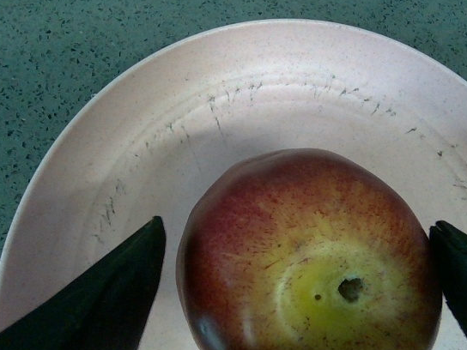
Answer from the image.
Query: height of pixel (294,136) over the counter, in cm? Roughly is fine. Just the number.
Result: 0
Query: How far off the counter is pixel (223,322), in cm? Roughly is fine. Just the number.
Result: 6
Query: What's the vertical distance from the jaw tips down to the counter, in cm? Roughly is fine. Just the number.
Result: 5
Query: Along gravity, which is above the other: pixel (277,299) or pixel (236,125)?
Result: pixel (277,299)
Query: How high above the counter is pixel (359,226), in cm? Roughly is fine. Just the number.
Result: 7
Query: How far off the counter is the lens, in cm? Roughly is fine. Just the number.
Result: 15
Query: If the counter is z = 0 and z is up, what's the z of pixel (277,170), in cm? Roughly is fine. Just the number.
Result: 7
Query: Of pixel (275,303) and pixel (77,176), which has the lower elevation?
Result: pixel (77,176)
